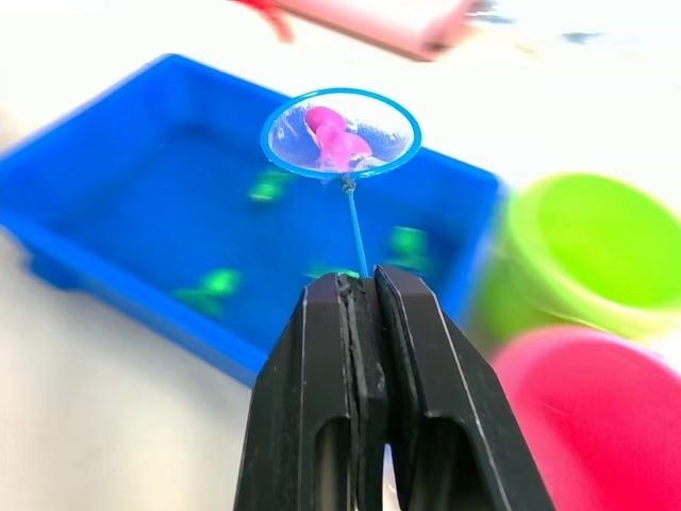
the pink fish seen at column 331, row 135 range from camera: 20.0 centimetres
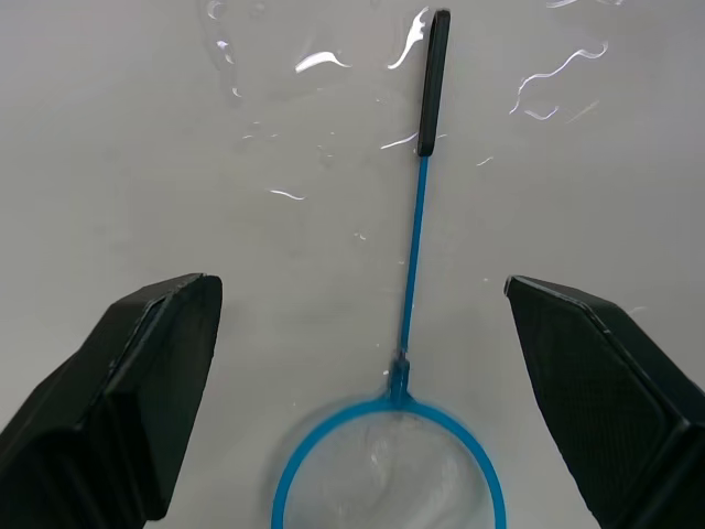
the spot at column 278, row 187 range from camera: 13.0 centimetres
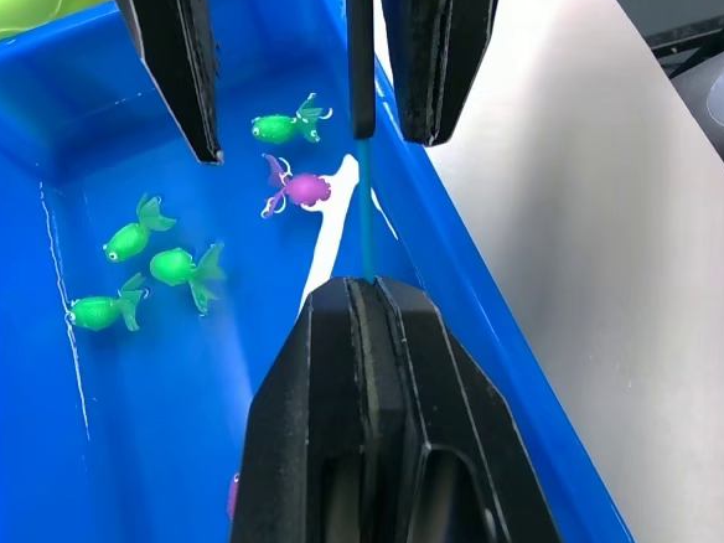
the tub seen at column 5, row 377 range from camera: 16.9 centimetres
